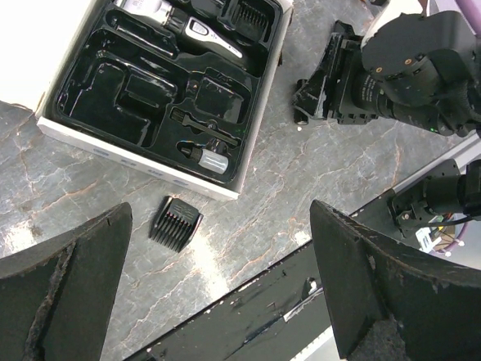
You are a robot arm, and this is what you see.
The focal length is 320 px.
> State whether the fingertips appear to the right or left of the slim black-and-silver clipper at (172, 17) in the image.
right
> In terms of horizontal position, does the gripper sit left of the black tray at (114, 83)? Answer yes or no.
no
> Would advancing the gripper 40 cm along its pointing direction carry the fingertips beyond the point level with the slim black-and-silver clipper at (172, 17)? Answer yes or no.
yes
